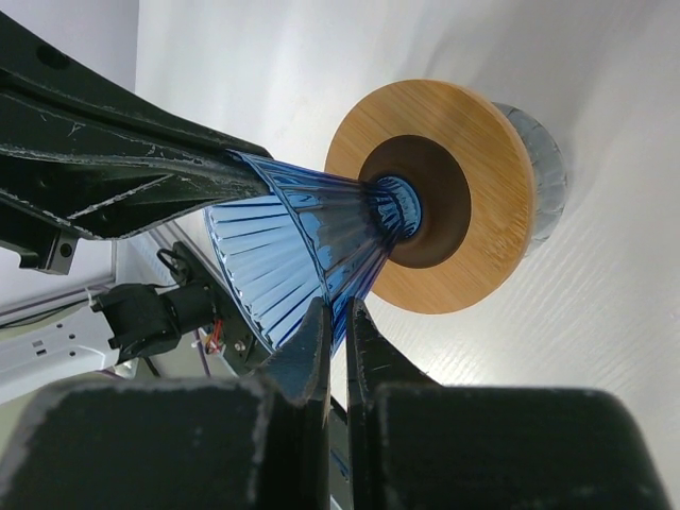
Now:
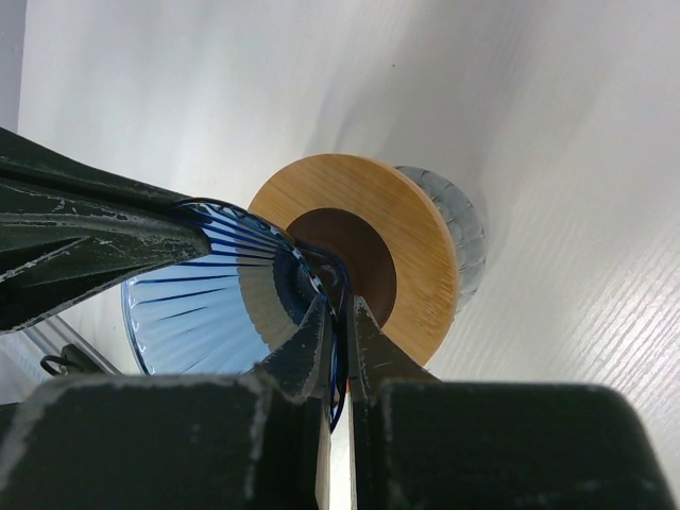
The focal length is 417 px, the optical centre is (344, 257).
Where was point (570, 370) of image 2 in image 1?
[638, 320]
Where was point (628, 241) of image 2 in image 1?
out of view
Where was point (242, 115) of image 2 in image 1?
[335, 34]
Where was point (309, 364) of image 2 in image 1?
on the gripper
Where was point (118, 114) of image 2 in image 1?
[218, 29]
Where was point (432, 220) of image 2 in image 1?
[514, 154]
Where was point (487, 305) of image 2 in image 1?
[561, 246]
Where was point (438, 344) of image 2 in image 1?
[502, 275]
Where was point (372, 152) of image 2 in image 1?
[463, 79]
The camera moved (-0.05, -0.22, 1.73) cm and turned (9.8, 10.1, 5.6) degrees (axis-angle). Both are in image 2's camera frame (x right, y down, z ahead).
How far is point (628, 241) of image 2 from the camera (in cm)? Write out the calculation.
In image 1: out of view, so can't triangulate
Depth by eye ≈ 23.8 cm
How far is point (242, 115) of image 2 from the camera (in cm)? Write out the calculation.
In image 1: (335, 34)
Lens distortion: small
Without the rotation = (335, 34) rotated by (-9.8, -10.1, -5.6) degrees = (246, 120)
Parallax in y = 120 − 115 = 5 px, too small to triangulate
Depth by eye ≈ 35.3 cm
